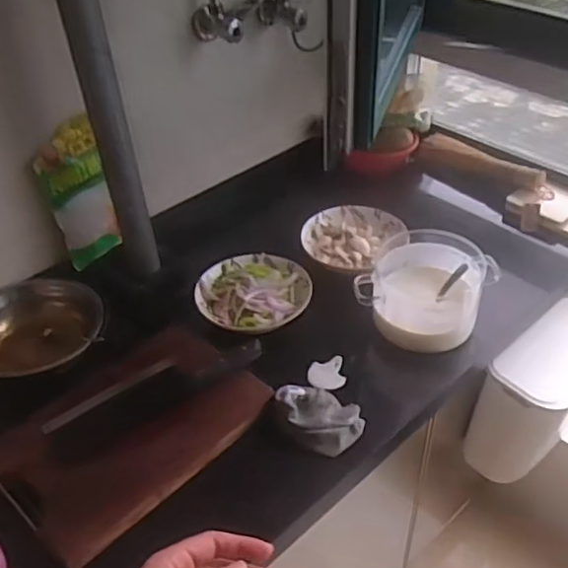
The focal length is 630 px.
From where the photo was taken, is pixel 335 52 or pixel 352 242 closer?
pixel 335 52

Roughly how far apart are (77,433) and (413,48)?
38.34 inches

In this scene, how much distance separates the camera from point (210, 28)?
1067 mm

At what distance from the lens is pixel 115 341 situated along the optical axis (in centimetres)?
92.6

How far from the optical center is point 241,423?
81.8 cm

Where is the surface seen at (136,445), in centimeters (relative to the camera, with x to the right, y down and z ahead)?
(-18.4, 20.2, 77.4)

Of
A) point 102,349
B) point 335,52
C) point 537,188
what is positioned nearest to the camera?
point 335,52

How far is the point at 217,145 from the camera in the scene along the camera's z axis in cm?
113.4

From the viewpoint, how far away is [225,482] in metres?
0.87

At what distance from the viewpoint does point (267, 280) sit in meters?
0.97

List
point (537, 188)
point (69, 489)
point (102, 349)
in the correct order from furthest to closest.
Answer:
point (537, 188) > point (102, 349) > point (69, 489)

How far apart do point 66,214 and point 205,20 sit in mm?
385

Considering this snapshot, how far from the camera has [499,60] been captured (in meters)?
1.27

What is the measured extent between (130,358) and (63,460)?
0.21 metres

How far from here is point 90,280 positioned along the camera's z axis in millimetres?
1036

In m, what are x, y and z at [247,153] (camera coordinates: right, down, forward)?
(-0.067, -0.237, 1.181)

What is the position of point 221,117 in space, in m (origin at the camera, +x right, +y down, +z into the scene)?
(-0.108, -0.284, 1.121)

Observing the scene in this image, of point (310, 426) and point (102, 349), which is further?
point (102, 349)

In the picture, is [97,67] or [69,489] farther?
[97,67]

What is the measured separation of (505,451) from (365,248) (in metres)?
0.43

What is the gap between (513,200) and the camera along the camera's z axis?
1.16 meters

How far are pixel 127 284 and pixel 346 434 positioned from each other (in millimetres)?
416

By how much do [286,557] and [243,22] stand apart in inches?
38.02
